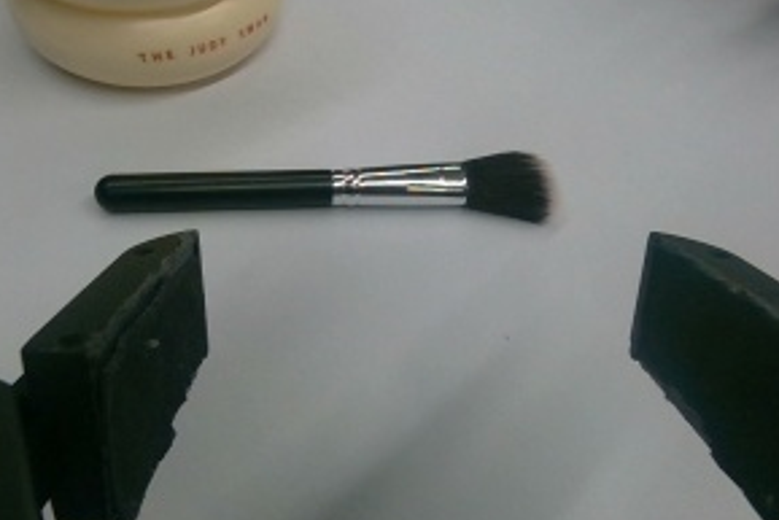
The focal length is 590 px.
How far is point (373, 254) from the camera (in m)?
0.190
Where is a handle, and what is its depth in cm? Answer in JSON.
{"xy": [252, 189], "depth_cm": 19.0}
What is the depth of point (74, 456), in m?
0.066
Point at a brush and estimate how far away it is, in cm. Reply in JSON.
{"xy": [494, 184], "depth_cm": 20.2}
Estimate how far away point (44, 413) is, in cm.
6.5
